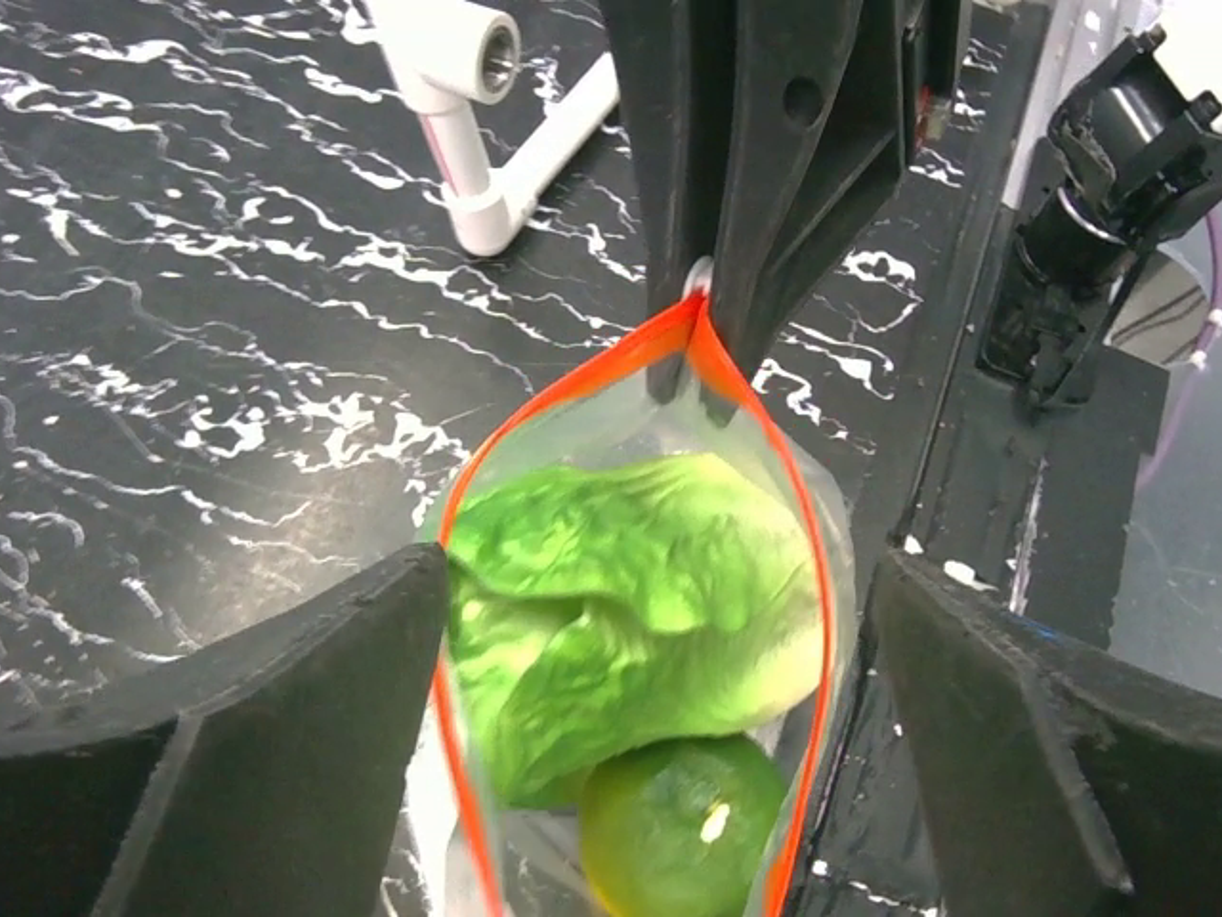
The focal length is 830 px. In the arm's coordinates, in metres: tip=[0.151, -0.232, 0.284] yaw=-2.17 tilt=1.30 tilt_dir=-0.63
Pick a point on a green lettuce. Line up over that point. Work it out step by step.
Green lettuce: pixel (632, 572)
Going straight down, the gripper lands at: (631, 647)
Offset right in the picture ≈ -0.001 m
Offset up in the picture ≈ 0.019 m
Picture right, in the arm's axes = (cos(yaw), sin(yaw)) = (cos(-2.17), sin(-2.17)) = (-0.564, -0.826)
Picture up, in the arm's axes = (-sin(yaw), cos(yaw)) = (0.826, -0.564)
Move = offset right × picture right + offset up × picture up = -0.001 × (-0.564, -0.826) + 0.019 × (0.826, -0.564) = (0.016, -0.010) m
Goal = tip + move = (0.151, -0.232) + (0.016, -0.010) = (0.167, -0.242) m
Distance to move = √(0.016² + (-0.010)²) = 0.019 m
Already lined up (within 0.02 m)? 0.019 < 0.02, so yes
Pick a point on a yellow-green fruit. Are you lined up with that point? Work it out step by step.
Yellow-green fruit: pixel (682, 797)
Going straight down, the gripper lands at: (631, 647)
Offset right in the picture ≈ 0.020 m
Offset up in the picture ≈ -0.034 m
Picture right, in the arm's axes = (cos(yaw), sin(yaw)) = (cos(-2.17), sin(-2.17)) = (-0.564, -0.826)
Picture up, in the arm's axes = (-sin(yaw), cos(yaw)) = (0.826, -0.564)
Move = offset right × picture right + offset up × picture up = 0.020 × (-0.564, -0.826) + (-0.034) × (0.826, -0.564) = (-0.039, 0.003) m
Goal = tip + move = (0.151, -0.232) + (-0.039, 0.003) = (0.112, -0.229) m
Distance to move = √((-0.039)² + 0.003²) = 0.039 m
Lined up (within 0.02 m)? 0.039 ≥ 0.02, so no
